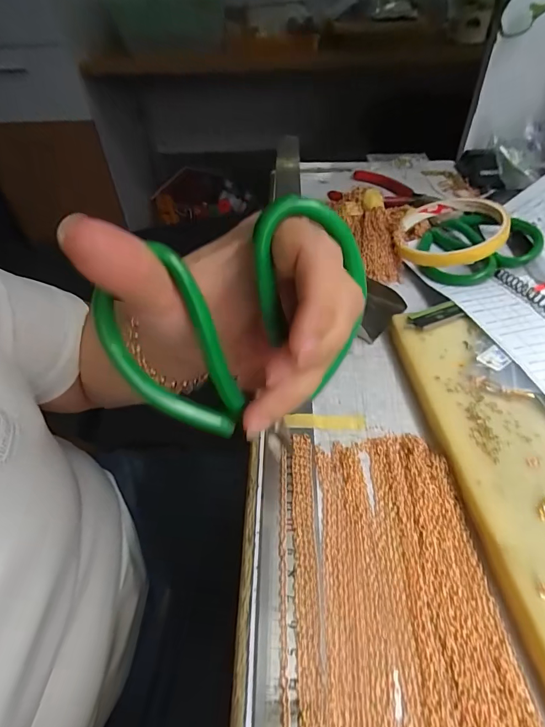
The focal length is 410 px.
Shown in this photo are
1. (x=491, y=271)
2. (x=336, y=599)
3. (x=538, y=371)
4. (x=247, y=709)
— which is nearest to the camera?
(x=247, y=709)

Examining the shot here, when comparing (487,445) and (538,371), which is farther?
(538,371)

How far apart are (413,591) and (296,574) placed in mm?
53

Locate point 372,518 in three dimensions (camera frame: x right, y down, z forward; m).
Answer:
(0.051, 0.079, 0.207)

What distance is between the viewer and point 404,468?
22.3 cm

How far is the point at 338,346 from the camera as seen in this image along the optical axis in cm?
16.0

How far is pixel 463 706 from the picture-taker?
0.509 ft

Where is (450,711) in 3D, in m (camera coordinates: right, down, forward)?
(0.068, 0.132, 0.155)

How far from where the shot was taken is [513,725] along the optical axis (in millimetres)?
151

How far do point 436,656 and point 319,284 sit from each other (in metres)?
0.16

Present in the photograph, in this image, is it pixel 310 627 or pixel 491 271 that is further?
pixel 491 271

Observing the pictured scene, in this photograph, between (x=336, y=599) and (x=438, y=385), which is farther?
(x=438, y=385)

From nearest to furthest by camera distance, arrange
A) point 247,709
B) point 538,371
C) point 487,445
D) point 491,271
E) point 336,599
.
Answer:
point 247,709, point 336,599, point 487,445, point 538,371, point 491,271

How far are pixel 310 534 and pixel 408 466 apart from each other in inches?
2.60

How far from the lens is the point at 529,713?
0.503ft

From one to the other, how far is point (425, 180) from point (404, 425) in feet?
1.11

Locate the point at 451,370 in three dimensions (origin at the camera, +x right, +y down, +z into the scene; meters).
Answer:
(0.109, 0.004, 0.249)

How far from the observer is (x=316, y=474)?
224mm

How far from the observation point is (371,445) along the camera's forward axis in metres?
0.23

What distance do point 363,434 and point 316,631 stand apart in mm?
105

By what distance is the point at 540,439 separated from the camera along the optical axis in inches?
8.46

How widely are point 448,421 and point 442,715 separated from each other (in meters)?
0.13

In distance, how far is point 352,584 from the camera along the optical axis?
187 mm
